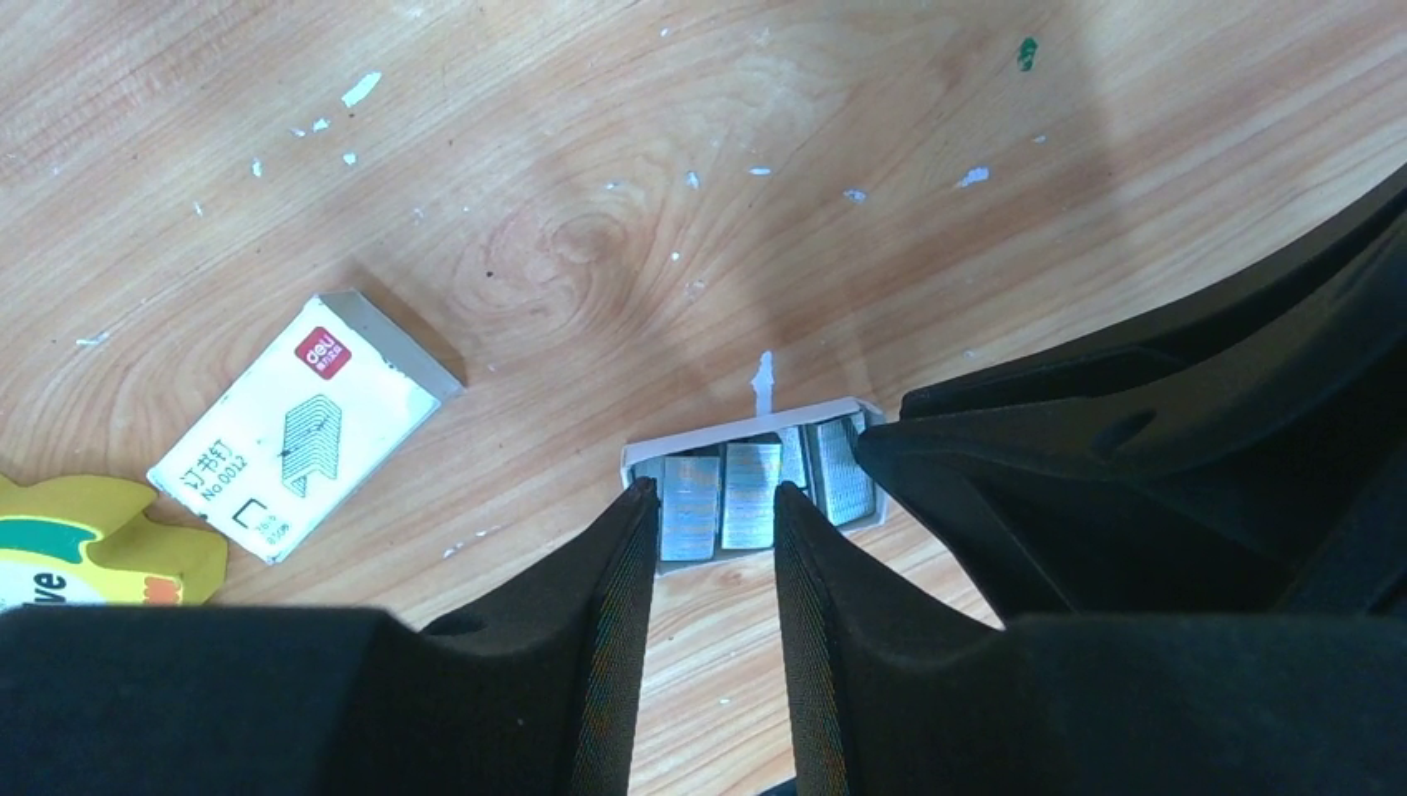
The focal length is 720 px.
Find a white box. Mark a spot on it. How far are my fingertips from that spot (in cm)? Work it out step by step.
Where the fingertips would meet: at (713, 494), depth ≈ 14.9 cm
White box: at (344, 385), depth ≈ 14.1 cm
Forward = object depth - fingertip depth = 14.1 - 14.9 = -0.8 cm
Right of the fingertips ≈ -7.3 cm
Down from the fingertips ≈ -2.2 cm
Straight-line distance = √(forward² + right² + down²) = √((-0.8)² + (-7.3)² + (-2.2)²) = 7.7 cm
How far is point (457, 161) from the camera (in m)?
0.143
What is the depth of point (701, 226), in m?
0.152
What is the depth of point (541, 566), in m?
0.097
